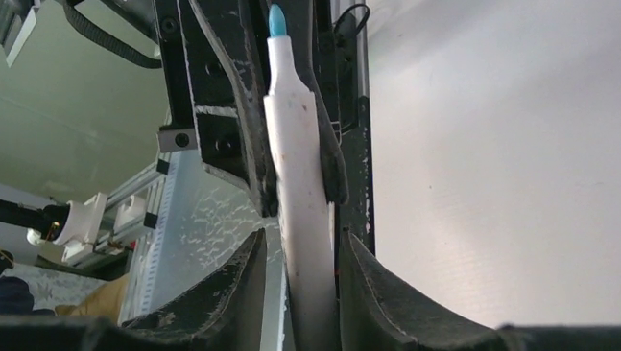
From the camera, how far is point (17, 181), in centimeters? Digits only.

192.7

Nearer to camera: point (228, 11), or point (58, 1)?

point (228, 11)

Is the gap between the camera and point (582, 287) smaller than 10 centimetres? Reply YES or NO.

NO

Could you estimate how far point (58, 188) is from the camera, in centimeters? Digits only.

201.6

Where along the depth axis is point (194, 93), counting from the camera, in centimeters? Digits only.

15.9

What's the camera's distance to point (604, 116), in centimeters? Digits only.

31.5

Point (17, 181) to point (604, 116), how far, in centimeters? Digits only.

227.6

